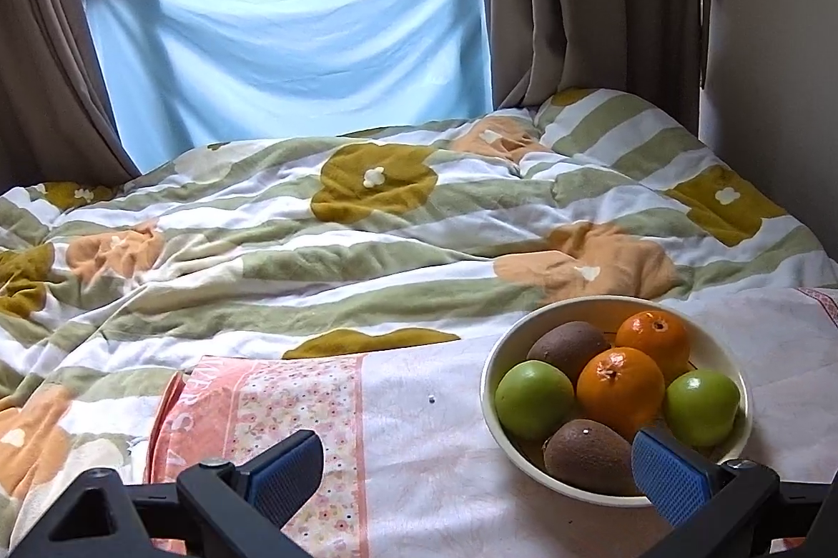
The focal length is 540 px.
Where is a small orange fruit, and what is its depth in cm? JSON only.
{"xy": [622, 381], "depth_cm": 33.7}
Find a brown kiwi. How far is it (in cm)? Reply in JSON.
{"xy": [586, 456], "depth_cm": 30.7}
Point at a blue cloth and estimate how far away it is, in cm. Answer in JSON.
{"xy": [348, 30], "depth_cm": 130.9}
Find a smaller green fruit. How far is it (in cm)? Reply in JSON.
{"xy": [701, 401], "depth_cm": 32.7}
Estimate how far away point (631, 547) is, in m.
0.301
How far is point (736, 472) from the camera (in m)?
0.094
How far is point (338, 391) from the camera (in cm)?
41.8
